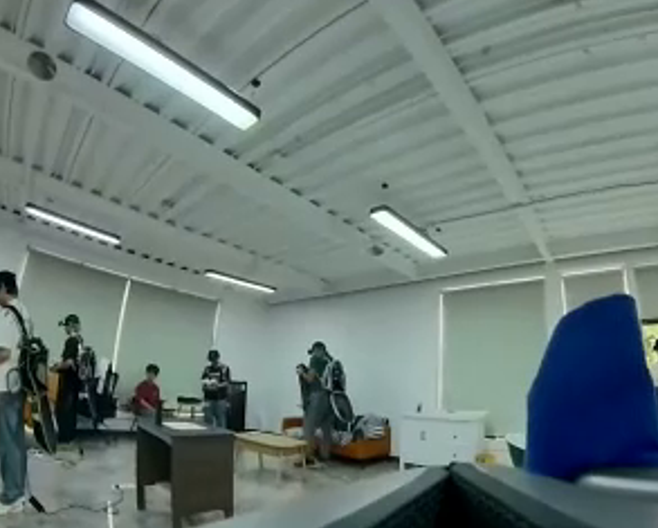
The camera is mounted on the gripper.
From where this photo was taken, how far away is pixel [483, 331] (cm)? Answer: around 400.3 centimeters
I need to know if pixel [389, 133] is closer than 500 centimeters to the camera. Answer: yes
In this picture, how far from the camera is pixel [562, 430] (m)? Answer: around 0.094 meters
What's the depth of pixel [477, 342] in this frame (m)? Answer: around 4.020 meters
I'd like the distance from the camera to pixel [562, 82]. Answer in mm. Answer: around 1597 millimeters
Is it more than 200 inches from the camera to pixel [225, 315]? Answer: yes
